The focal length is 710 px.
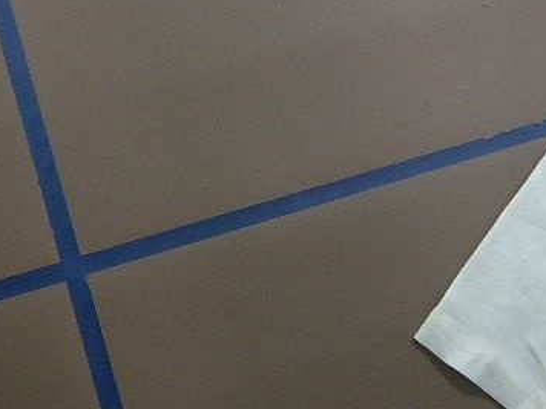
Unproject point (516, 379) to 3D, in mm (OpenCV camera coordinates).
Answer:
(133, 96, 382)

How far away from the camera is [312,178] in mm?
386

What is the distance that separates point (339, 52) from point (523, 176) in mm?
127

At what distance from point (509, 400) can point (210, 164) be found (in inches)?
8.11

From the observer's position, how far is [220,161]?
38.3 cm

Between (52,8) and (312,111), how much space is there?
0.145m

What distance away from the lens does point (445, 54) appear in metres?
0.398

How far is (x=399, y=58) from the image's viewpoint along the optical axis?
15.58 inches

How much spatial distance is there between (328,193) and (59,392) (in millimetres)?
166

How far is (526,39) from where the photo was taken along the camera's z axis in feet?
1.321

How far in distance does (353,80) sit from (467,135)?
0.072m

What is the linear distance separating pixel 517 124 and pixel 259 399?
20.8 cm

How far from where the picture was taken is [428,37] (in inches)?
15.69

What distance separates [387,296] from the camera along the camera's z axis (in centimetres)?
38.4

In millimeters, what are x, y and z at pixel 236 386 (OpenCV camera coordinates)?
(-18, 93, 374)

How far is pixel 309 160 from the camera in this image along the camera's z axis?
1.270 ft

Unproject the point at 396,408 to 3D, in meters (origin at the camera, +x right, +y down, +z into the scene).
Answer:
(0.066, 0.108, 0.379)

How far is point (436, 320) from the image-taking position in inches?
15.06
